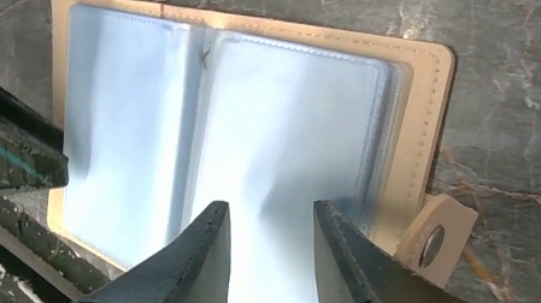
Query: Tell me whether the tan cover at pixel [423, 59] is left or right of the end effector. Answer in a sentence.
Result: To bring the tool in line with the tan cover at pixel [423, 59], nudge it right.
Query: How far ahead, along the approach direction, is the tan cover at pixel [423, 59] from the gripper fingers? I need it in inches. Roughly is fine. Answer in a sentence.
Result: Projected onto the approach axis, the distance from the fingertips to the tan cover at pixel [423, 59] comes to 1 in.
